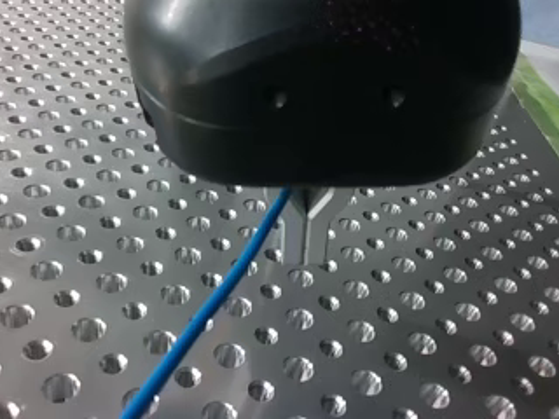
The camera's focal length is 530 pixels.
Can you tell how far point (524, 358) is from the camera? 17.3 centimetres
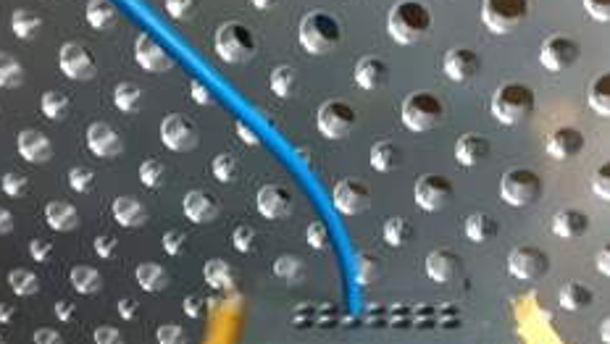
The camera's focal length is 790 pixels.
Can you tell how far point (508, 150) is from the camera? 17.5 centimetres
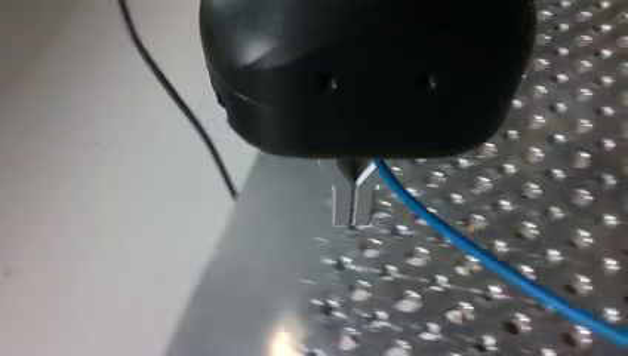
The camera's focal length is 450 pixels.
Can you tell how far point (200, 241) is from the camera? 22.2 centimetres
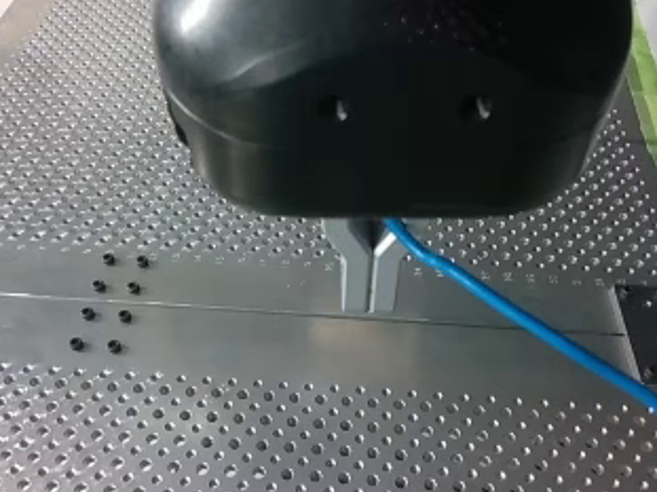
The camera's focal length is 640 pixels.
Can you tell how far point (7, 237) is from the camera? 58.8 centimetres
